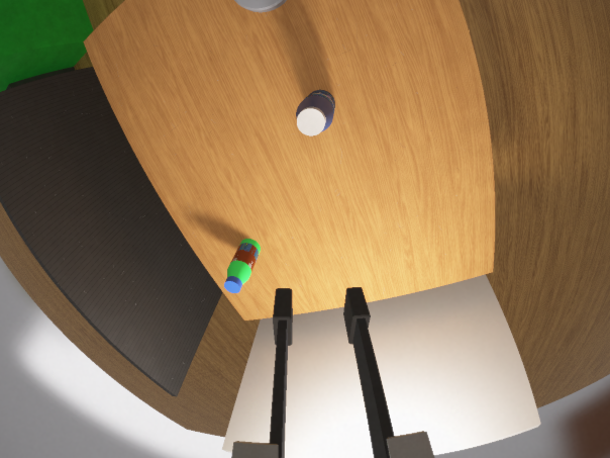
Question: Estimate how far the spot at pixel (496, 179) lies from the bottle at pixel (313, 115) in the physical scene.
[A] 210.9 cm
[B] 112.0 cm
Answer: [B] 112.0 cm

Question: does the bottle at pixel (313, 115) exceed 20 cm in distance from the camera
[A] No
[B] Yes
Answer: [B] Yes

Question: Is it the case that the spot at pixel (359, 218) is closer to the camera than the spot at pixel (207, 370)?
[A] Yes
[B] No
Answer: [A] Yes

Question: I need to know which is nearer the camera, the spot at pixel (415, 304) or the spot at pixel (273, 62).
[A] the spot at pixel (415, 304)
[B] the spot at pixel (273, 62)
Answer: [B] the spot at pixel (273, 62)

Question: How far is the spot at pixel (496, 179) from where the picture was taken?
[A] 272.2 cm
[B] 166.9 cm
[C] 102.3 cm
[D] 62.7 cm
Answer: [C] 102.3 cm

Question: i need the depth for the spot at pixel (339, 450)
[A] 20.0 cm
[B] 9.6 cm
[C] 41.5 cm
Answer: [C] 41.5 cm

